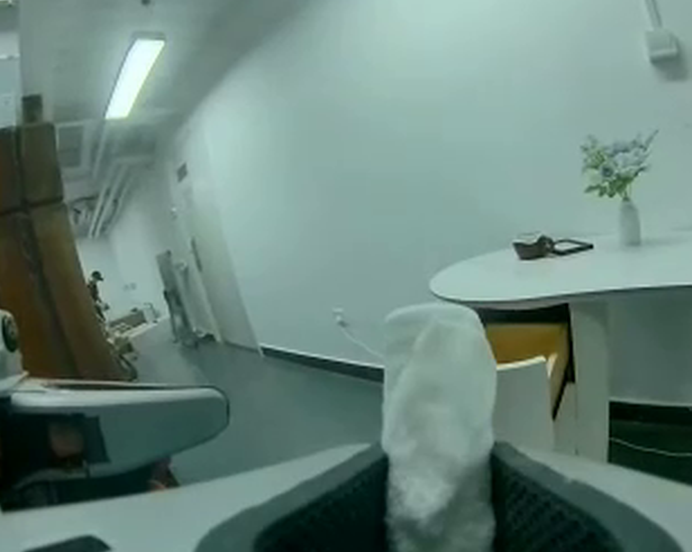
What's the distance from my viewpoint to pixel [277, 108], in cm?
196.5 centimetres
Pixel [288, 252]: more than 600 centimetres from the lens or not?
no
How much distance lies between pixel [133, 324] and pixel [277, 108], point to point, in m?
3.680 metres
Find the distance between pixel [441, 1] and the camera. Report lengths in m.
1.087 metres
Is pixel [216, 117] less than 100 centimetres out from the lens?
no
